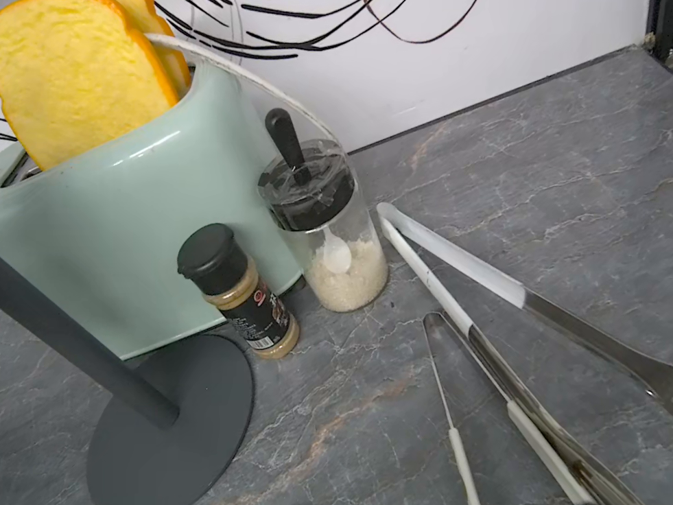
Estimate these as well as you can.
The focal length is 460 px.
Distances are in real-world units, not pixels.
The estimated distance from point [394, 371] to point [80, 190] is 231 millimetres.
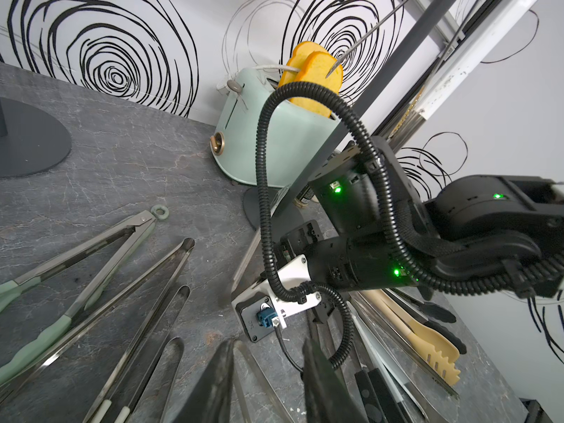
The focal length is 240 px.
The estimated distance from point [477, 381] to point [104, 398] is 630 millimetres.
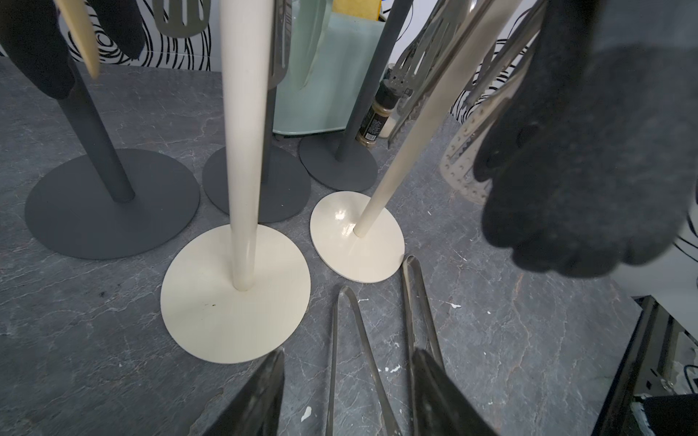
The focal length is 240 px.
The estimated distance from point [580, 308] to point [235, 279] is 540 millimetres.
